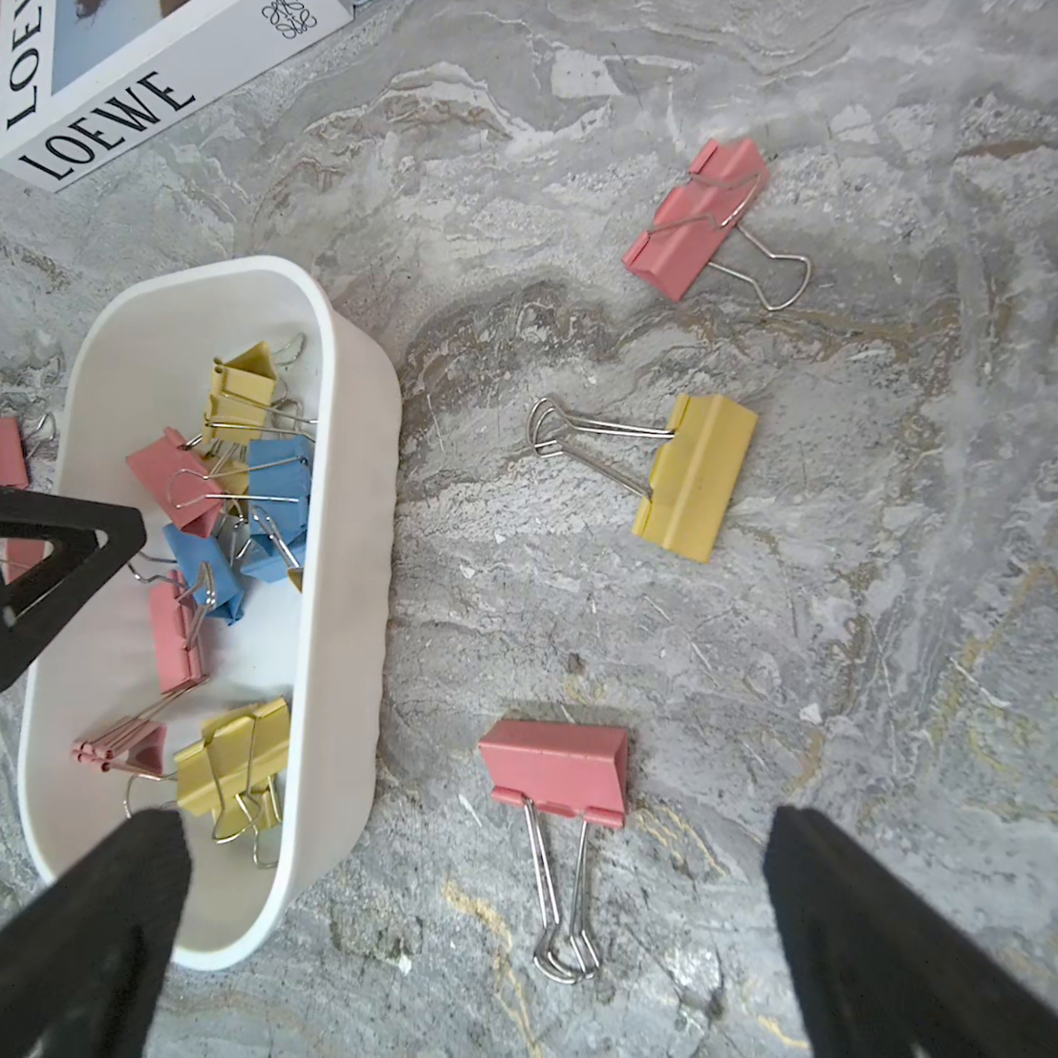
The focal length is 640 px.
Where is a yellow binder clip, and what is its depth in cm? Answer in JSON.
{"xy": [686, 490], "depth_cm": 21.3}
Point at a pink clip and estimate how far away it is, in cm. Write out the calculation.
Pixel: (559, 765)
Endpoints: (487, 768), (624, 778)
Apparent span = √((624 - 487)² + (778 - 768)²) = 137 px
Real span ≈ 5.1 cm
Depth = focal length · real span / apparent span = 640 · 5.1 / 137 = 23.8 cm
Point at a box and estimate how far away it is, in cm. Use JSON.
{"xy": [151, 4], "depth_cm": 36.4}
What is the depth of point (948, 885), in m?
0.186
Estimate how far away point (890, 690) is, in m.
0.198
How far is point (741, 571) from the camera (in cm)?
22.2
